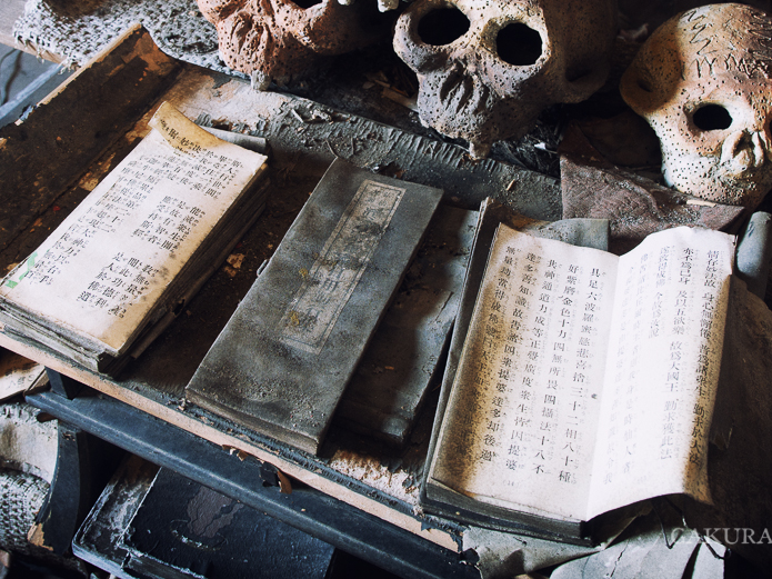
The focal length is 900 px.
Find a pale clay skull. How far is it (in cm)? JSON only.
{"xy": [509, 38], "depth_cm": 91.3}
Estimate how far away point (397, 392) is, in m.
0.72
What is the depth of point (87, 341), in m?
0.73
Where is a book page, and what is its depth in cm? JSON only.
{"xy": [531, 378], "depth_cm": 69.7}
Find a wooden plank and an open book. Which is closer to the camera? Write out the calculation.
Wooden plank: pixel (167, 411), depth ~ 76.3 cm
Open book: pixel (580, 379), depth ~ 69.1 cm
Compare the depths: 69.1 < 76.3
Answer: open book
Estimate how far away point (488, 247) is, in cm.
79.2
